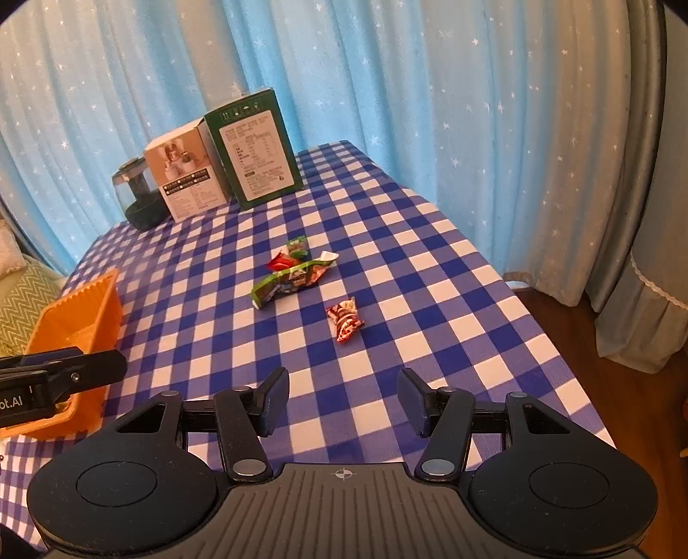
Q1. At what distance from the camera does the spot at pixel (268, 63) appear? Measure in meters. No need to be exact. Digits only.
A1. 0.68

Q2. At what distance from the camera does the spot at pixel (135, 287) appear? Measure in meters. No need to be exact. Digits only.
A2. 0.48

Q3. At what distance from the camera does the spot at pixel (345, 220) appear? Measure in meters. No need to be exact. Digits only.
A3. 0.47

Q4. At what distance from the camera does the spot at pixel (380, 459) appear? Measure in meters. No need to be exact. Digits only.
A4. 0.23

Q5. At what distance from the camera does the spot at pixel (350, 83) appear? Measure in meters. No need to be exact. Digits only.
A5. 0.68

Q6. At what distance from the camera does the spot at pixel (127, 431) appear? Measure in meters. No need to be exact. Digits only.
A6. 0.06

